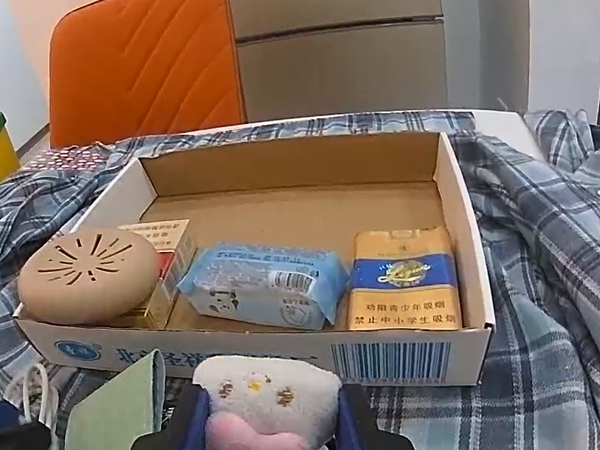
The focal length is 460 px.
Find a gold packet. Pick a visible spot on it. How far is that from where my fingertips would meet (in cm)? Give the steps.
Where the fingertips would meet: pixel (275, 404), depth ≈ 12.9 cm
Gold packet: pixel (405, 272), depth ≈ 22.2 cm
Ahead = object depth − fingertip depth = 22.2 − 12.9 = 9.3 cm
Right of the fingertips ≈ 6.6 cm
Down from the fingertips ≈ -4.0 cm
Distance = √(ahead² + right² + down²) = √(9.3² + 6.6² + (-4.0)²) = 12.1 cm
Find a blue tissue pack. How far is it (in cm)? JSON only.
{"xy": [236, 282], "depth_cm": 23.3}
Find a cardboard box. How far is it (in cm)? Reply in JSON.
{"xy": [298, 192], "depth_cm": 33.4}
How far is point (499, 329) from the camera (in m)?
0.201
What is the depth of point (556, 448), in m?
0.152
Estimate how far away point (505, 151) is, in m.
0.285
